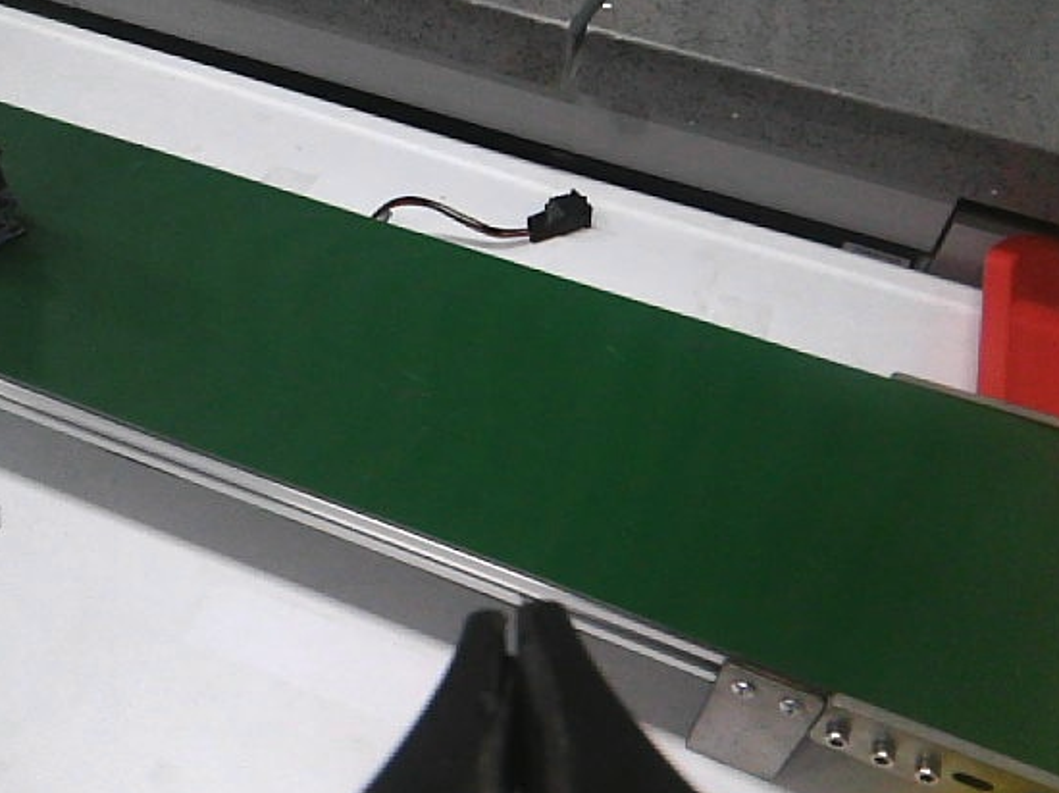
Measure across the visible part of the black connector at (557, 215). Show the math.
Actual span ≈ 3.8 cm
Opposite edges: (529, 224), (590, 206)
Span in pixels = sqrt((590 - 529)^2 + (224 - 206)^2) = 64 px
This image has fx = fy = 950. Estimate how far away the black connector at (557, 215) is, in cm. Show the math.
Distance from the camera = focal length * actual span / span in pixels = 950 * 3.8 / 64 = 56.4 cm
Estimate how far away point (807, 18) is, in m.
0.535
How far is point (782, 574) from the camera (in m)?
0.329
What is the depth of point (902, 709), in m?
0.299
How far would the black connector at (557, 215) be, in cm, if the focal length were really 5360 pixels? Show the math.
Distance from the camera = focal length * actual span / span in pixels = 5360 * 3.8 / 64 = 318.2 cm
